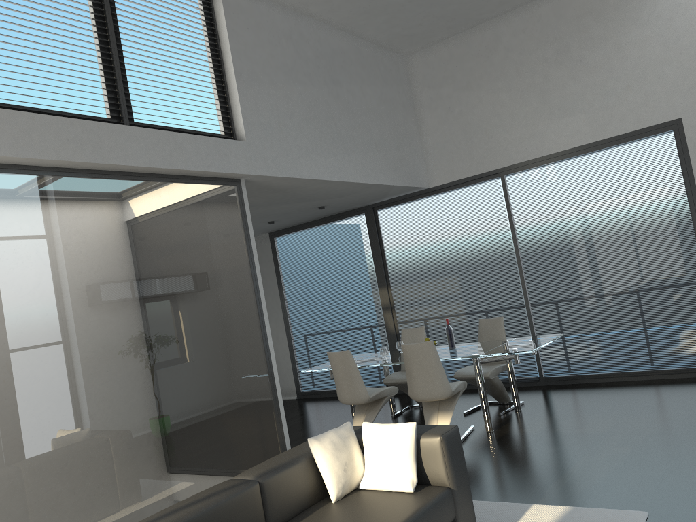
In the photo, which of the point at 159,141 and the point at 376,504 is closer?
the point at 376,504

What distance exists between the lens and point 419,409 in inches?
283

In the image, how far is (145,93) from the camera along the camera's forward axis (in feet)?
15.6

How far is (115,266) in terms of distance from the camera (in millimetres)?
4267

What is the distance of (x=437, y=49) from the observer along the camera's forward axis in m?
7.83

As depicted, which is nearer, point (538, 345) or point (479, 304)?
point (538, 345)

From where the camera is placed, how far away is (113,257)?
4.27 meters

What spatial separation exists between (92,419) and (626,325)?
552 cm

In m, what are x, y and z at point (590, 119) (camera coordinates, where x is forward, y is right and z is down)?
(6.79, 2.74, -1.60)

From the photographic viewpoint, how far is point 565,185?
7.00 meters

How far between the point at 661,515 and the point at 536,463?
4.16 feet

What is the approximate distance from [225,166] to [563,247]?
162 inches

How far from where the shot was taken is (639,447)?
4.51m

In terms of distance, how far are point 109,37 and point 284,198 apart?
270 cm

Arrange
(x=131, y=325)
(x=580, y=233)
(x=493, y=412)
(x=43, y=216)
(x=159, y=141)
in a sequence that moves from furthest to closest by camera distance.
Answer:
(x=580, y=233) → (x=493, y=412) → (x=159, y=141) → (x=131, y=325) → (x=43, y=216)

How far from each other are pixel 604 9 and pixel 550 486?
5.21m

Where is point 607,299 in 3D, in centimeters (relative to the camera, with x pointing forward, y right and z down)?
(680, 293, 43)

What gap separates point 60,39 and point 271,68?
2.04m

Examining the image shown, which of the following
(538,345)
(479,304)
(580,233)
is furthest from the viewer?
(479,304)

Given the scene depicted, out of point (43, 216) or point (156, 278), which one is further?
point (156, 278)

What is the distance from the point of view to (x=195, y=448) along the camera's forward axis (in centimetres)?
454

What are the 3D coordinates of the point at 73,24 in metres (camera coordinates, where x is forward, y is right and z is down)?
(4.35, -1.98, -1.71)

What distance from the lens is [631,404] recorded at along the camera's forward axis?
5753 millimetres
